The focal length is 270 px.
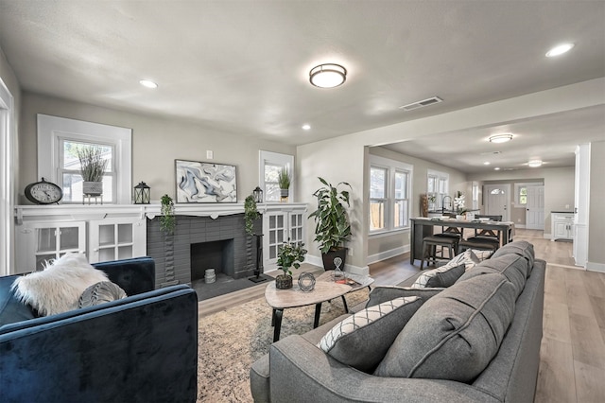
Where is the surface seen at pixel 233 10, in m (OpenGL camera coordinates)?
(-0.42, 1.16, -1.61)

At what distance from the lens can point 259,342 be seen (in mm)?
2295

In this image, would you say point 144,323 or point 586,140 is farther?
point 586,140

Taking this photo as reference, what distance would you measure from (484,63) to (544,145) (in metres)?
4.44

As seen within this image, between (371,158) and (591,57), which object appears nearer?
(591,57)

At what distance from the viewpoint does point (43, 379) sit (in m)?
1.06

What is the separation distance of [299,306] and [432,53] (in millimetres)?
2221

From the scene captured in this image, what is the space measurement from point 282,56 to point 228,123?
2.00 meters

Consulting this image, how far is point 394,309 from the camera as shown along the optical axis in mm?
1081

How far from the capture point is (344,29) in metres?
1.78

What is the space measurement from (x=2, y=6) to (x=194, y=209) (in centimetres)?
252

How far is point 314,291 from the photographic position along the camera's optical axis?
7.76ft

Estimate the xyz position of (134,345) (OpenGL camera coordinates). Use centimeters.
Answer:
(-81, -69, -128)

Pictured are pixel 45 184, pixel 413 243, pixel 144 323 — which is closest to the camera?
pixel 144 323

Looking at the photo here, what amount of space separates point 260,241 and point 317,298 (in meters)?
2.37

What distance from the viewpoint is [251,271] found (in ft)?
14.3

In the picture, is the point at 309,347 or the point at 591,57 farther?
the point at 591,57

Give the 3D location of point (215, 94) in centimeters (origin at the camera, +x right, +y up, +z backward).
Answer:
(-94, 115, -284)

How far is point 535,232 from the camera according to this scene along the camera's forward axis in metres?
9.63

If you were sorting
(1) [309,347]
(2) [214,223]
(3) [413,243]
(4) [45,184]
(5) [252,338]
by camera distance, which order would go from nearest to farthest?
1. (1) [309,347]
2. (5) [252,338]
3. (4) [45,184]
4. (2) [214,223]
5. (3) [413,243]

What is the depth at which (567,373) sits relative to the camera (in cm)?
192

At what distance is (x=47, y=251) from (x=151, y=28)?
255 centimetres

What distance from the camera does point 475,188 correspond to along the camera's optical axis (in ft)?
33.8
